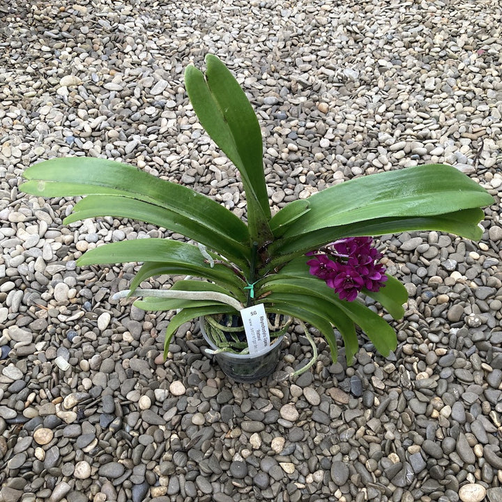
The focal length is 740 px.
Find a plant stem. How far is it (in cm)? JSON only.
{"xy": [252, 273], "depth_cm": 94.3}
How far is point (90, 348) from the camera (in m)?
1.111
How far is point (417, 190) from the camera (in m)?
0.830
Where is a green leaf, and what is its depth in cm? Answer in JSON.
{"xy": [137, 188], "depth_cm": 85.3}
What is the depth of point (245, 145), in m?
0.842
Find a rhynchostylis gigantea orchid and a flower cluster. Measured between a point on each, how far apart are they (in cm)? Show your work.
Rhynchostylis gigantea orchid: at (265, 236), depth ≈ 89.2 cm
Flower cluster: at (348, 266), depth ≈ 85.2 cm
Difference across the image ≈ 10.2 cm
Depth difference = 89.2 - 85.2 = 4.0 cm
Distance = √(difference across the image² + depth difference²) = √(10.2² + 4.0²) = 11.0 cm
